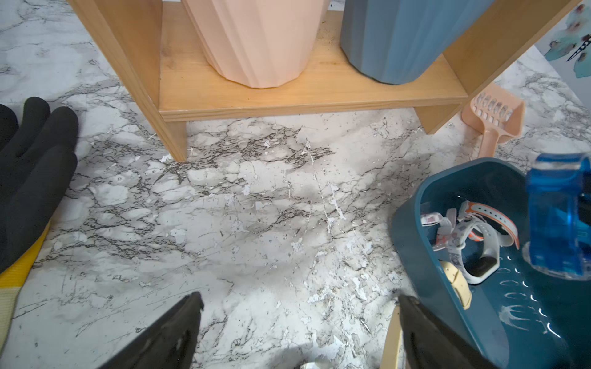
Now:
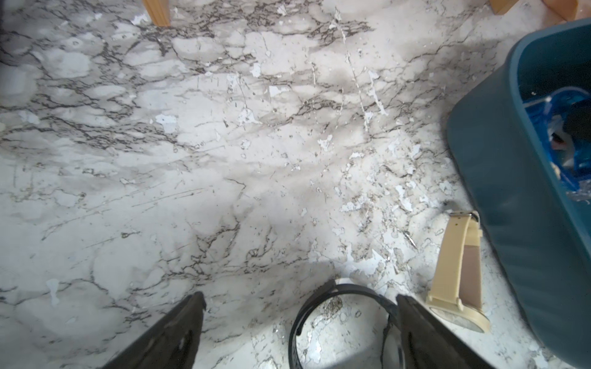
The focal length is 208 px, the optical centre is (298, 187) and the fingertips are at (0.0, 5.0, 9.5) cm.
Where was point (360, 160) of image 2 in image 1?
[324, 257]
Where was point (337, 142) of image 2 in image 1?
[306, 243]
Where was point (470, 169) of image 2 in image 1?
[408, 265]
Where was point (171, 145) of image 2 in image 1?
[180, 253]
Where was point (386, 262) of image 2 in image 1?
[345, 347]
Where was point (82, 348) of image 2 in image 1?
out of view
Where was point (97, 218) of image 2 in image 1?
[119, 316]
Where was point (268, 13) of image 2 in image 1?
[257, 147]
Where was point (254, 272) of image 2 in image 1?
[236, 359]
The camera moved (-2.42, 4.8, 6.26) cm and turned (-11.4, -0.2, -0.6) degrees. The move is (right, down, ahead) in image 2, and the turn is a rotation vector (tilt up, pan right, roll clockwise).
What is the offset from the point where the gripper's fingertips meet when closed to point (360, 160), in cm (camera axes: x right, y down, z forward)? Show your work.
Match in image 1: (324, 257)
Lens distortion: small, but non-square pixels can throw off triangulation
Estimated depth ≈ 17.7 cm
Right of the camera = (x - centre x) × depth / focal length = (360 - 298) × 17.7 / 208 = 5.3 cm
Down from the camera = (y - centre y) × depth / focal length = (160 - 187) × 17.7 / 208 = -2.3 cm
Offset = (right, down, depth) - fingertips = (5.3, -2.3, 17.7) - (0.0, 5.0, 9.5) = (5.3, -7.3, 8.2) cm
Between the fingers? no
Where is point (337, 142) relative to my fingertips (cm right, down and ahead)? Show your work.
Match in image 1: (306, 243)
Lens distortion: small, but non-square pixels can throw off triangulation
Estimated depth ≈ 17.7 cm
Right of the camera ≈ 3.3 cm
Down from the camera ≈ -3.6 cm
Offset = (right, down, depth) - fingertips = (3.3, -3.6, 17.7) - (0.0, 5.0, 9.5) = (3.3, -8.6, 8.2) cm
Between the fingers? no
